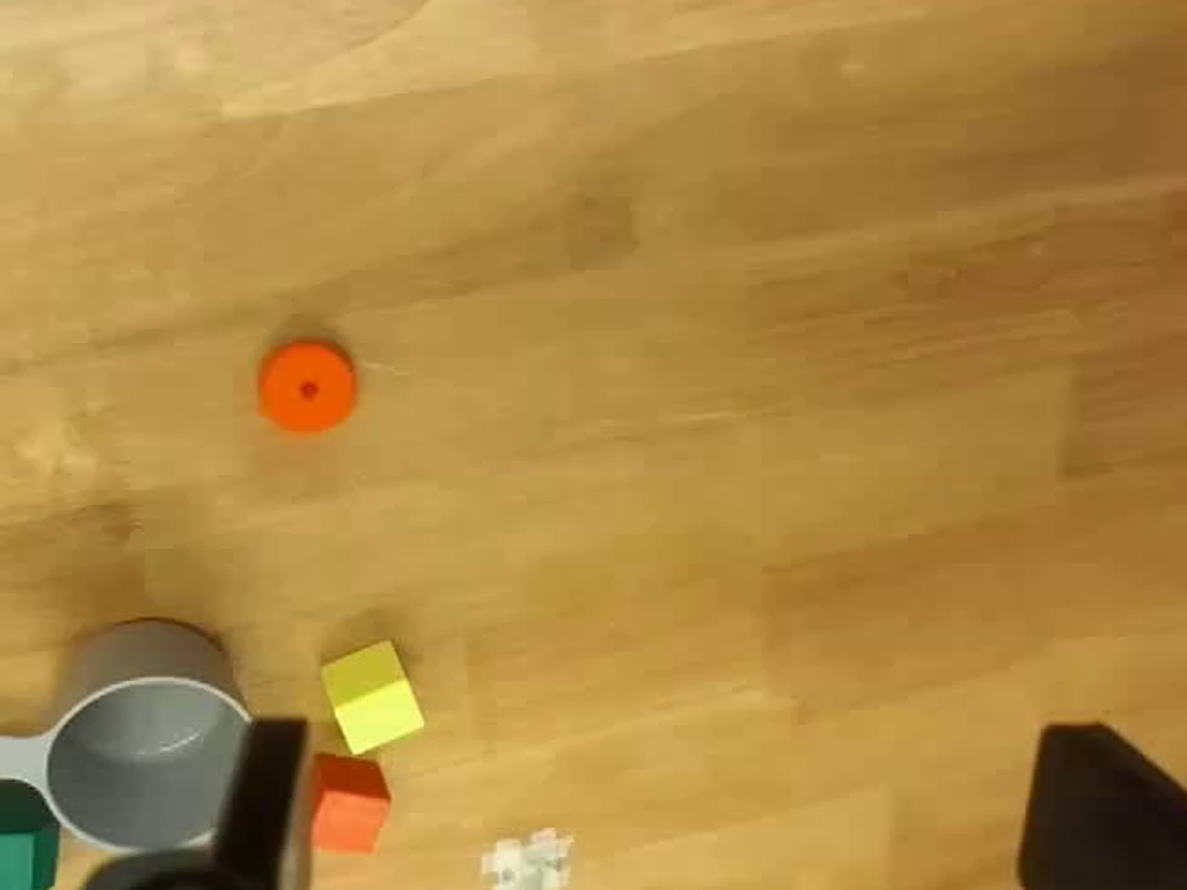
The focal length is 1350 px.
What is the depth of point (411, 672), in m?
0.607
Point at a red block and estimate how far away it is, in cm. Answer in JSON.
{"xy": [347, 778], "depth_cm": 60.4}
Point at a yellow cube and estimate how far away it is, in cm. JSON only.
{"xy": [373, 696], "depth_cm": 57.1}
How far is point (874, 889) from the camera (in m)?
0.753
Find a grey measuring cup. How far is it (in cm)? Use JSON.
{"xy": [127, 766], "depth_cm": 58.6}
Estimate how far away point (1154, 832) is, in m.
0.133
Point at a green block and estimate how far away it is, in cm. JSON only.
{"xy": [13, 830], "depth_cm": 55.6}
